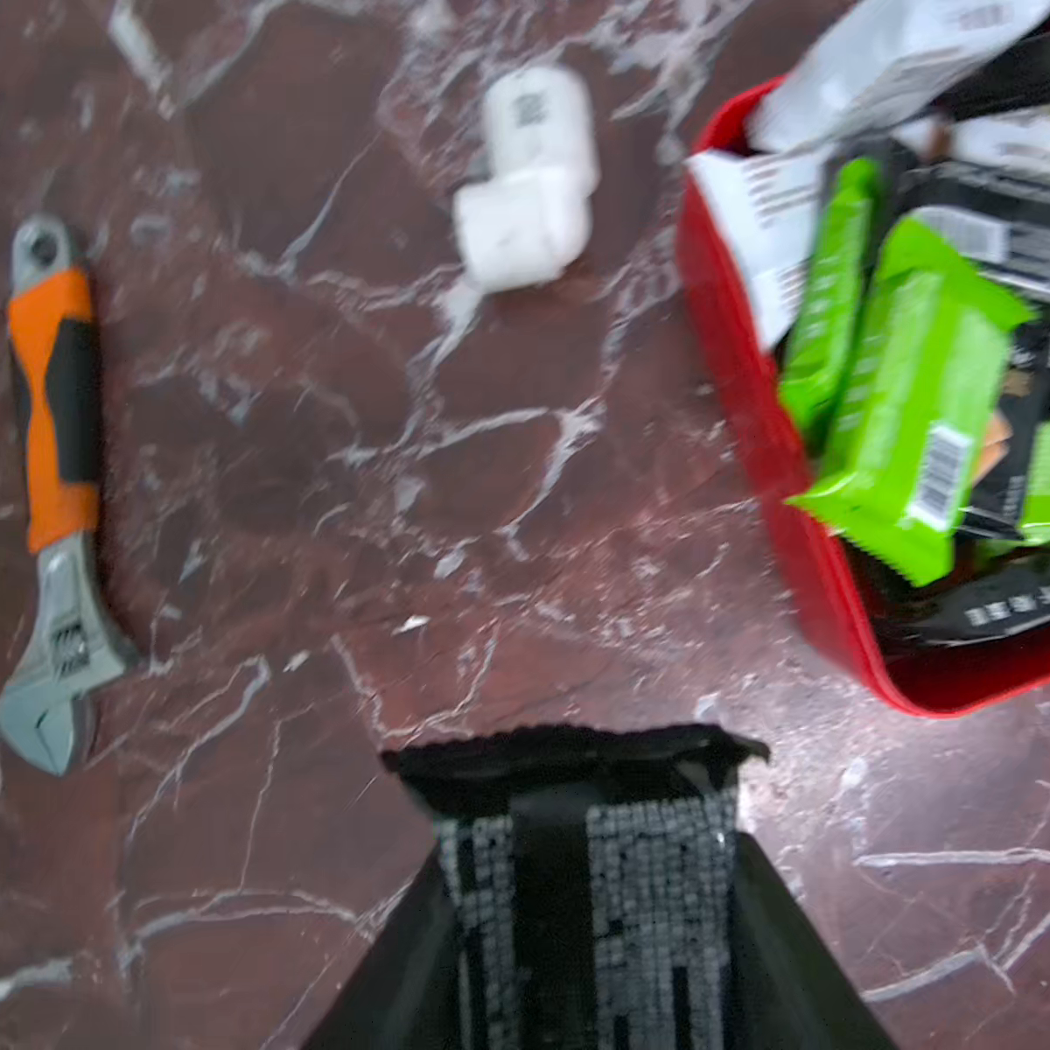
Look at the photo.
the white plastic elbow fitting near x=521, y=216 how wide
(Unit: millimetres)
~45 millimetres
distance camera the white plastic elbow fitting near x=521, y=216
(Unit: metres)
~0.200 metres
